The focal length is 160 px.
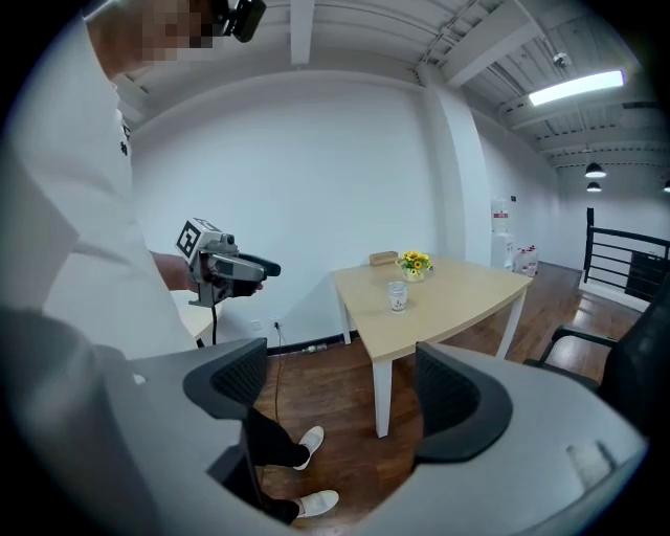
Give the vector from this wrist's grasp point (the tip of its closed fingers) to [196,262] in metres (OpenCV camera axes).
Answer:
(-0.240, -0.059, 0.119)

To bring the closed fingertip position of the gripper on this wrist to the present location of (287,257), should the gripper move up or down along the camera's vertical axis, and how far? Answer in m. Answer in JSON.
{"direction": "up", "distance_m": 0.124}

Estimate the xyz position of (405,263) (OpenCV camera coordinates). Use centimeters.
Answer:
(38.4, -1.3, 83.6)

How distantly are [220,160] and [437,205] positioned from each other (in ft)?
6.733

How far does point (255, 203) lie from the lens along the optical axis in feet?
3.759

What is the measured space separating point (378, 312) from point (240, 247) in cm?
118.2

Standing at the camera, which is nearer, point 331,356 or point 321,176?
point 321,176

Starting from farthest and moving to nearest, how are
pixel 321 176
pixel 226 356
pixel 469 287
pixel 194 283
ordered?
pixel 321 176 → pixel 469 287 → pixel 194 283 → pixel 226 356

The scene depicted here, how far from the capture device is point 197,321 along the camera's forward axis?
2.181 ft

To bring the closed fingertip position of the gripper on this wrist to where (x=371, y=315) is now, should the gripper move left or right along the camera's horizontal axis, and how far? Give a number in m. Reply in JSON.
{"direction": "right", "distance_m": 0.141}

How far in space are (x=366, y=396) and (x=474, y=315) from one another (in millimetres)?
902

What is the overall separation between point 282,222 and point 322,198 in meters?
0.383

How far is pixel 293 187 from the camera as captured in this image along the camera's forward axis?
45.97 inches

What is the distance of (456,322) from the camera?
1.424 feet

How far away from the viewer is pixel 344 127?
3.646 ft

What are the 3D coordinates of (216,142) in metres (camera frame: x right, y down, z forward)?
(-1.048, -1.071, 0.967)

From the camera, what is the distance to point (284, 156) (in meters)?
1.100

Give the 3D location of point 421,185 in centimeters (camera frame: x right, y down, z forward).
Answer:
(81.5, -76.6, 131.8)

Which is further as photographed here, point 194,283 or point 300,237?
point 300,237

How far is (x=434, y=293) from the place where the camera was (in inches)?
25.84

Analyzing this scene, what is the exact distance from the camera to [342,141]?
113.9 centimetres

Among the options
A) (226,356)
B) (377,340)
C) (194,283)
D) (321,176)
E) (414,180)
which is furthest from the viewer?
(414,180)

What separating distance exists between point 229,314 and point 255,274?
1436 mm

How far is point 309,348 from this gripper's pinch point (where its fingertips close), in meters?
1.548

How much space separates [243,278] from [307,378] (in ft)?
4.157

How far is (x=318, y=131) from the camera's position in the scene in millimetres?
1091
